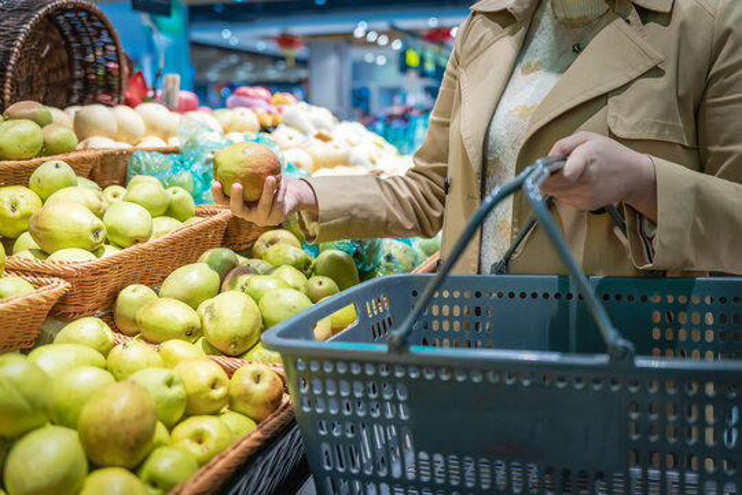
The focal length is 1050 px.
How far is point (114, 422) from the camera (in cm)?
99.5
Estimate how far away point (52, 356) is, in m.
1.140
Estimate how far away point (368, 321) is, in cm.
119.8
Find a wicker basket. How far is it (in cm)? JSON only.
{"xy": [125, 267], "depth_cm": 144.6}
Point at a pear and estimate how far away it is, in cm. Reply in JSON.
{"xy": [66, 227], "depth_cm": 144.8}
